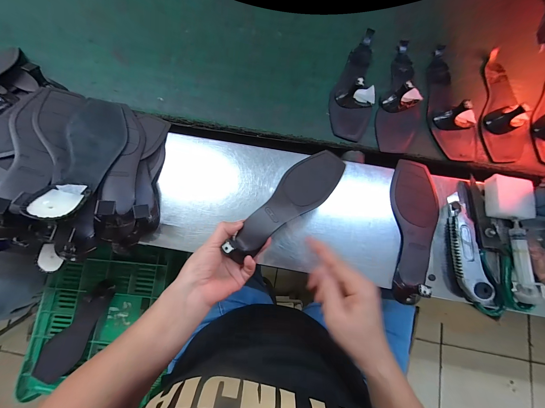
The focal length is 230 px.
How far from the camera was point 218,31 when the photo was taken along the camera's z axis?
1.578 feet

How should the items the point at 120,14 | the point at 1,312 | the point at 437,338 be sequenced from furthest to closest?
the point at 437,338, the point at 1,312, the point at 120,14

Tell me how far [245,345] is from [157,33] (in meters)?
0.60

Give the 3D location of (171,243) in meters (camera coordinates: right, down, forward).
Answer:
(-0.165, 0.065, 0.377)

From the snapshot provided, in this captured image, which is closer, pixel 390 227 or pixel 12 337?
pixel 390 227

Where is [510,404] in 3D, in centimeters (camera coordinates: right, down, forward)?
(110.3, 93.2, 107.3)

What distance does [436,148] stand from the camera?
16.61 inches

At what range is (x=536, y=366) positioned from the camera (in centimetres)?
108.9

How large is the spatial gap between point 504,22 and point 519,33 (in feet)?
0.13

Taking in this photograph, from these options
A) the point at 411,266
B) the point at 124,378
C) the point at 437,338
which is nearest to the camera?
the point at 124,378

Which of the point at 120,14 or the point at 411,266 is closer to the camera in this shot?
the point at 411,266

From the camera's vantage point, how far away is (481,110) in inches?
17.36

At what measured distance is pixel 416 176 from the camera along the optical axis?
15.36 inches

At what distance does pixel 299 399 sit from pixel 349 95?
17.81 inches

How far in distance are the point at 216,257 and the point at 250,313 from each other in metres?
0.20

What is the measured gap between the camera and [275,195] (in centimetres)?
32.9

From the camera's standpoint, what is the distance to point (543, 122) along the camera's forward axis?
43.1cm

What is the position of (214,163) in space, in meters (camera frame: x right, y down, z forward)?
(-0.100, -0.070, 0.400)

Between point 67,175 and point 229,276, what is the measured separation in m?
0.26

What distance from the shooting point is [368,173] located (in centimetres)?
39.7

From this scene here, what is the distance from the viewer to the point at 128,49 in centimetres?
46.6

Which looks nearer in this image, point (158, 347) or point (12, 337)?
point (158, 347)

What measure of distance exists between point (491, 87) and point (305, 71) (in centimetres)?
36.5
